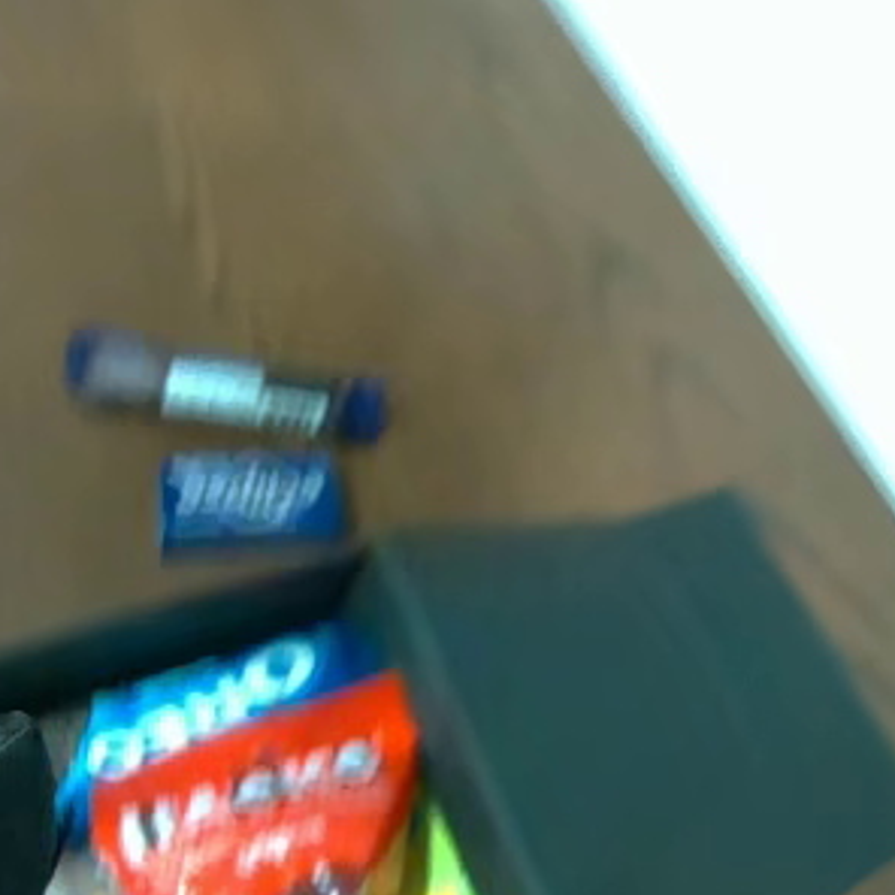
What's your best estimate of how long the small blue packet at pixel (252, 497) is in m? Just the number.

0.076

